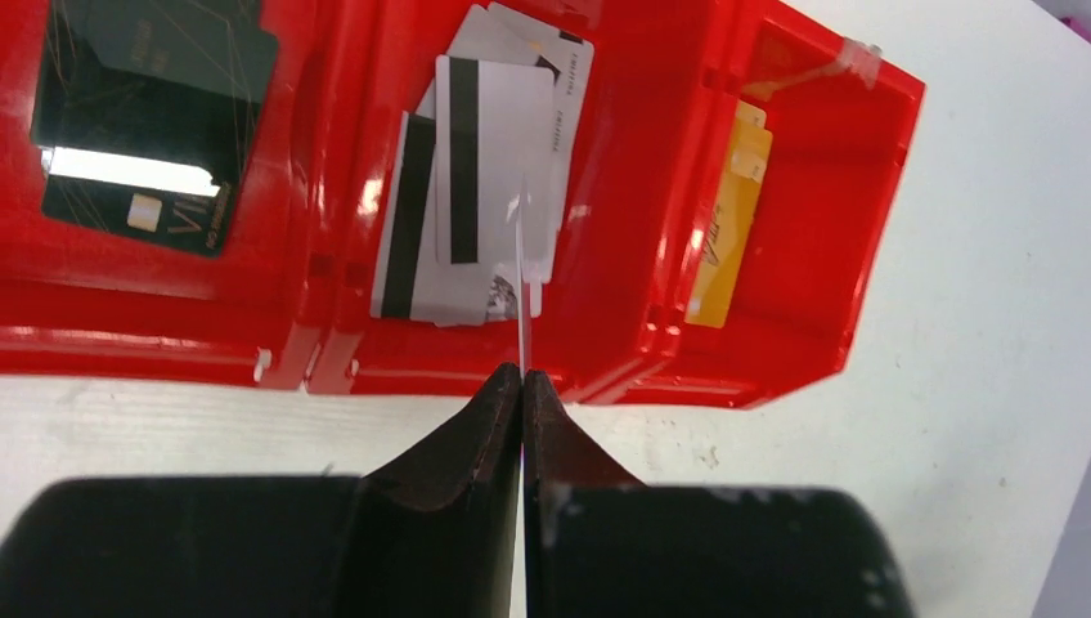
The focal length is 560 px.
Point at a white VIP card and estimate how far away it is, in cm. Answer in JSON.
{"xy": [494, 97], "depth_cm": 23.7}
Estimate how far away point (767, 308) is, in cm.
30.8
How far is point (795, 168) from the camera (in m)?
0.301
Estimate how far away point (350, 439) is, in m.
0.258
